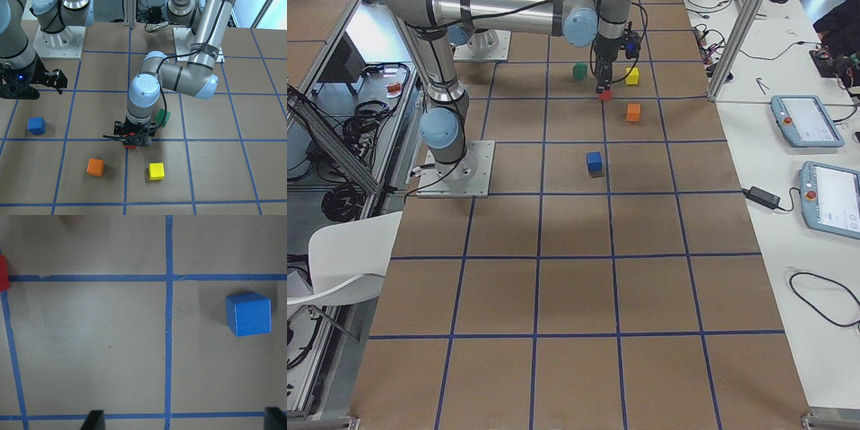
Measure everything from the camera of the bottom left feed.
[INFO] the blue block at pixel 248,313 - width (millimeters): 67
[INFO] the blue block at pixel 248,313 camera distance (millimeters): 357
